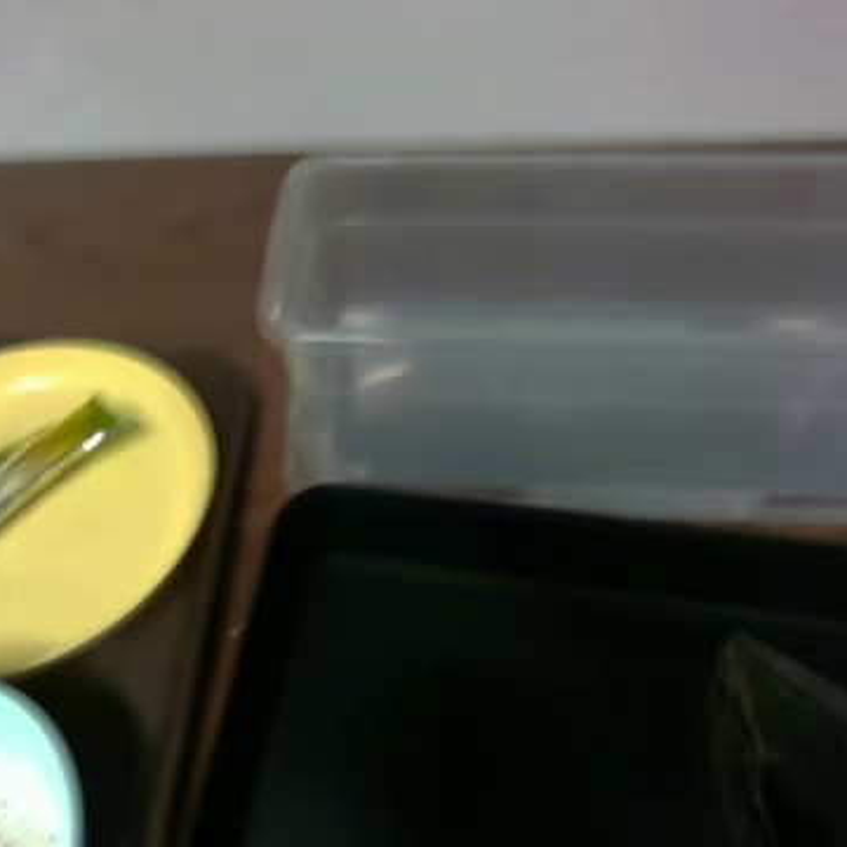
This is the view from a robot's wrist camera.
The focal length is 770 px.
In this image, the plate at 62,575 sits on the gripper's left.
To center on the black tray at 471,707, the arm must translate right.
In the end effector frame, the vertical misalignment between the approach axis and the black tray at 471,707 is 5.8 in down.
The forward distance from the fingertips along the approach axis to the plate at 62,575 is 7.9 in.
Looking down the gripper's axis, the fingertips are behind the black tray at 471,707 by 5.7 in.
